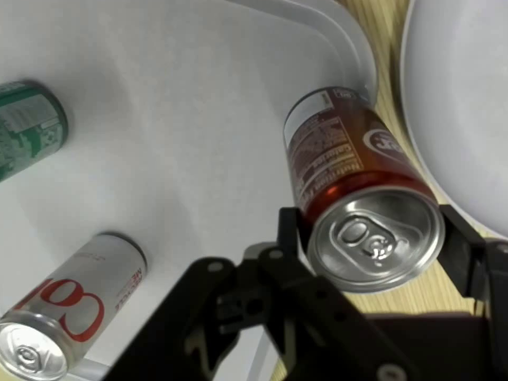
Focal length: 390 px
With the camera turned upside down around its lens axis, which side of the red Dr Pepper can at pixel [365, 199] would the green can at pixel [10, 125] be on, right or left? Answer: right
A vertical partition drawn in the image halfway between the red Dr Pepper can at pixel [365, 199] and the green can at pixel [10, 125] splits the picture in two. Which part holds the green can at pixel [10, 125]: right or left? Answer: left
